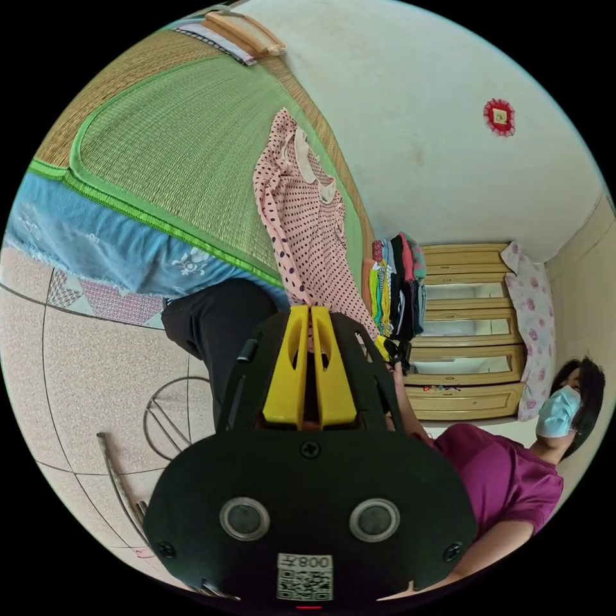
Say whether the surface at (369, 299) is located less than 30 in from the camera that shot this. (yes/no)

no

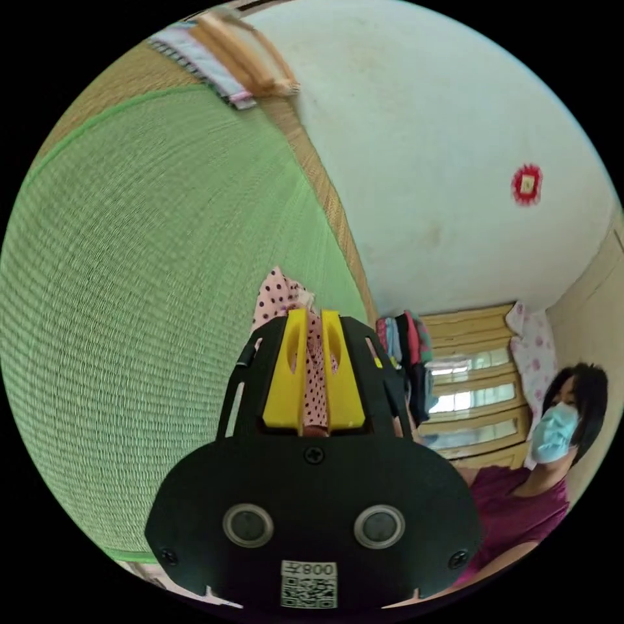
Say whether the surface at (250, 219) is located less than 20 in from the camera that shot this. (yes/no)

yes

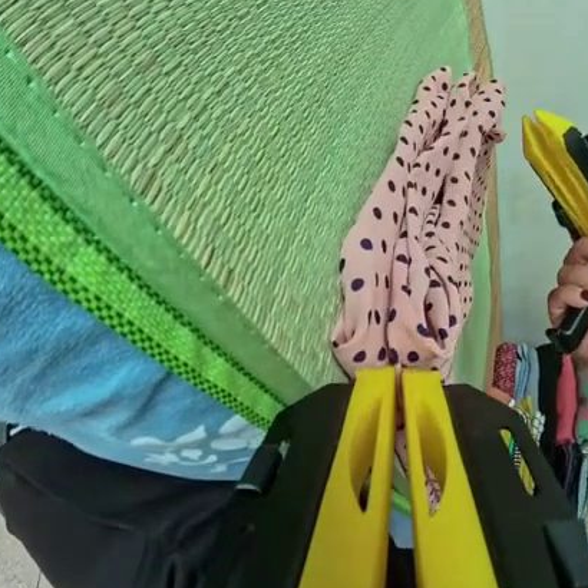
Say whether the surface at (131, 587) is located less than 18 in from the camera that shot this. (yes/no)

yes

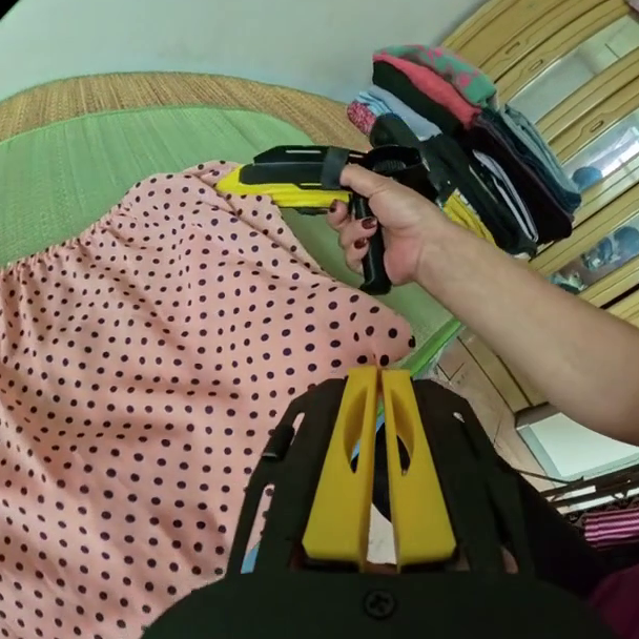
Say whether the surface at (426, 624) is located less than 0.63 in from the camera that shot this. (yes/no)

no

